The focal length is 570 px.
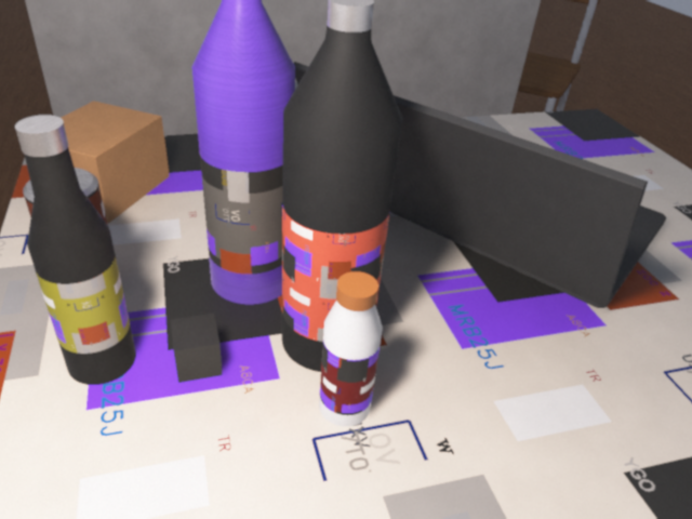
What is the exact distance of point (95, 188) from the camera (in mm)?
533

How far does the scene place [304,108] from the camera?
0.40m

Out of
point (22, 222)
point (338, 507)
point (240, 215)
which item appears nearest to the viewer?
point (338, 507)

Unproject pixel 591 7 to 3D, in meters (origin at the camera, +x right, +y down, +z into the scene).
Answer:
(0.948, -0.975, 2.259)

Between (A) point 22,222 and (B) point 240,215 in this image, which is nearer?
(B) point 240,215

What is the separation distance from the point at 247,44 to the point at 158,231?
0.31 metres

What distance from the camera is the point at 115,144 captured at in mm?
666

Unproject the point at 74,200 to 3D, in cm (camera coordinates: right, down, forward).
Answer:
(-19.7, -4.3, 40.9)

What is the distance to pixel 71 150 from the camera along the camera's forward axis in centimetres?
64.7

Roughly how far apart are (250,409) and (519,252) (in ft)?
1.11

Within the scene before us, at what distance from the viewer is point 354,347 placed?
0.43 m

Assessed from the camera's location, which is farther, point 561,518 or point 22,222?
point 22,222

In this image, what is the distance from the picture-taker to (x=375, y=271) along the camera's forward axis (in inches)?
18.97

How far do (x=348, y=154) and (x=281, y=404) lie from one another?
0.23 m

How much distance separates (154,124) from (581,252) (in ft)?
1.73

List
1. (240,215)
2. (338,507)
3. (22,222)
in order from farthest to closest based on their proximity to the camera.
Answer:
(22,222) > (240,215) > (338,507)

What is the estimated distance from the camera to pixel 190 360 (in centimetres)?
49.4

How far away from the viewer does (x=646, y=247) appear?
716 mm

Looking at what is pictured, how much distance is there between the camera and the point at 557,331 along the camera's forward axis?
0.60 m

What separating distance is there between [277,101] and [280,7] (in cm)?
71.7

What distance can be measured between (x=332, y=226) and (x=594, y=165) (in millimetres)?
210

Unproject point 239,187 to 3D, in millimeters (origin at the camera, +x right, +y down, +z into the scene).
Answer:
(-96, -64, 511)
